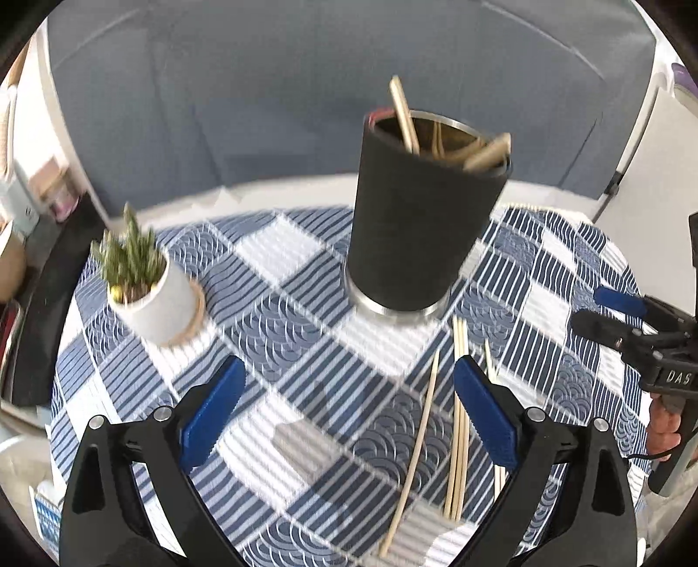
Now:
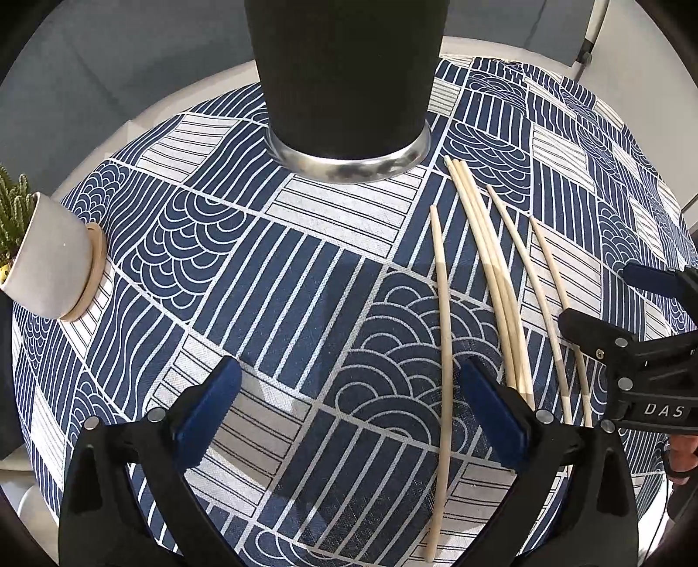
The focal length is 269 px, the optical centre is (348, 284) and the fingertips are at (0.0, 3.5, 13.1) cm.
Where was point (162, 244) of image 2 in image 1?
[257, 324]
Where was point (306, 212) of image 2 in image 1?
[359, 340]
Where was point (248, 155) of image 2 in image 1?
[327, 281]
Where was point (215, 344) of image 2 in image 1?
[290, 405]
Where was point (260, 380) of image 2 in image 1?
[314, 430]
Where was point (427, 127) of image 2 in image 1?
[449, 290]
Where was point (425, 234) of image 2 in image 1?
[427, 368]
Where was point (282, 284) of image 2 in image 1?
[338, 382]
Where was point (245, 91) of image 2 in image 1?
[329, 214]
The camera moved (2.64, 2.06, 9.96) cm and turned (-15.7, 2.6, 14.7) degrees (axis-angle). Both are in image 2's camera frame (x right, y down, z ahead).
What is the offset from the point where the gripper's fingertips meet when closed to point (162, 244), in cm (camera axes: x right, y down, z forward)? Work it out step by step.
In image 1: (257, 324)
Lens distortion: too large to triangulate
Estimated depth ≈ 13.8 cm
Right of the camera ≈ -11.7 cm
Down from the camera ≈ -2.5 cm
From the fingertips = (right, down, depth) - fingertips = (-11.7, -2.5, 13.8) - (0.0, 3.5, 13.1) = (-11.7, -6.0, 0.7) cm
Between the fingers? no
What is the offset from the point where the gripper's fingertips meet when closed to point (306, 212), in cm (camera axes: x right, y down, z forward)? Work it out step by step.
In image 1: (359, 340)
Lens distortion: too large to triangulate
Estimated depth ≈ 14.3 cm
Right of the camera = (x - centre x) · depth / focal length = (306 - 348) · 14.3 / 269 = -2.2 cm
Down from the camera = (y - centre y) · depth / focal length = (212 - 284) · 14.3 / 269 = -3.8 cm
From the fingertips = (right, down, depth) - fingertips = (-2.2, -3.8, 14.3) - (0.0, 3.5, 13.1) = (-2.2, -7.3, 1.2) cm
Between the fingers? no
